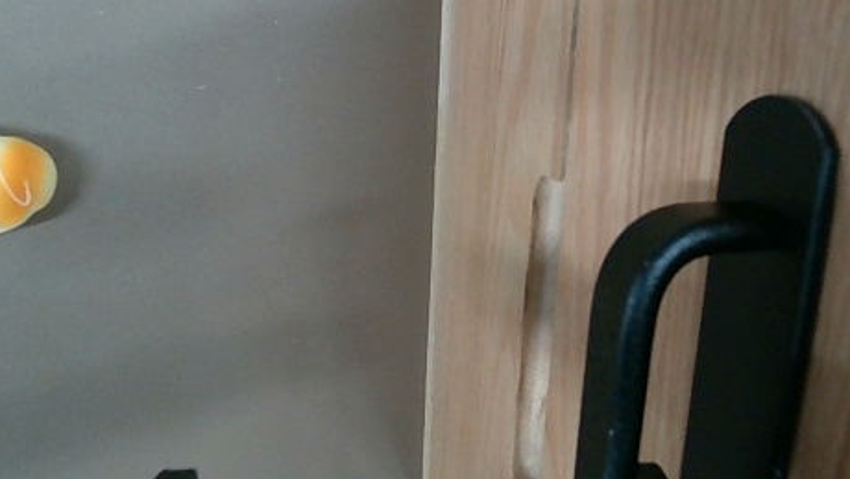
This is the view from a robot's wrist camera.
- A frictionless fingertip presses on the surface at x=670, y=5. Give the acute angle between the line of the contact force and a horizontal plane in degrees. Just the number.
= 0
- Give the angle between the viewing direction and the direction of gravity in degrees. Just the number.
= 20
